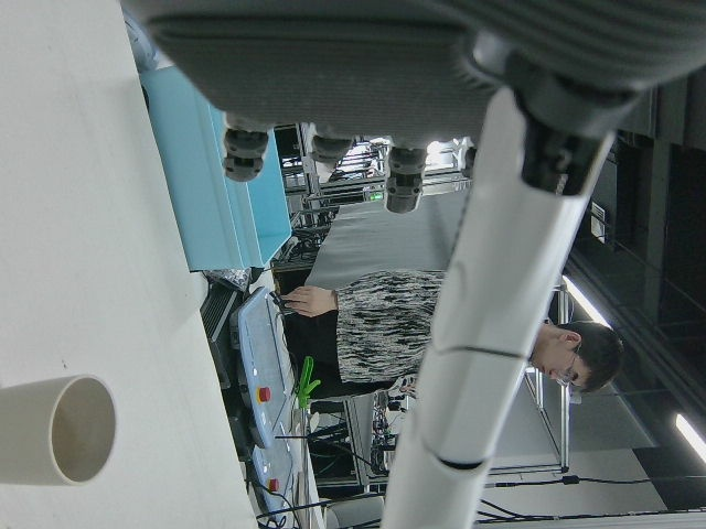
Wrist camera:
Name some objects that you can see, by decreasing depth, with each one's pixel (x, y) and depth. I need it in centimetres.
- red emergency stop button: [264, 395], 100.4 cm
- light blue box: [223, 223], 77.9 cm
- white cup: [62, 431], 40.6 cm

